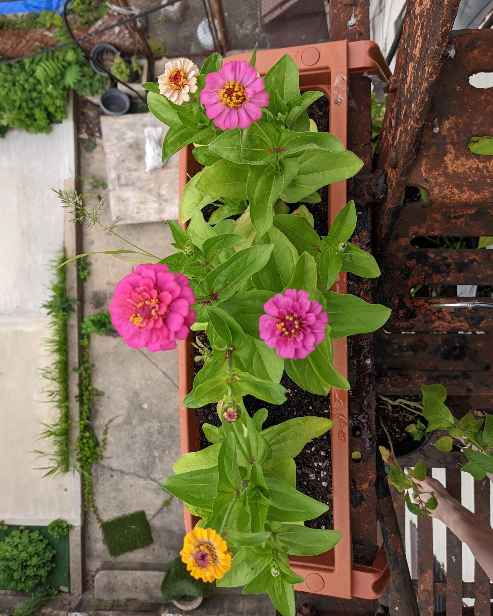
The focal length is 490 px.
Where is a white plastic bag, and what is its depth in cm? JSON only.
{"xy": [153, 148], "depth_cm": 322.6}
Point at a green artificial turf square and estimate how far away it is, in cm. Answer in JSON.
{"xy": [126, 533], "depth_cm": 347.7}
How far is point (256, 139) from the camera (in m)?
1.28
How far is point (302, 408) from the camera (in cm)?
163.3
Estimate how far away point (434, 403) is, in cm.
156.8
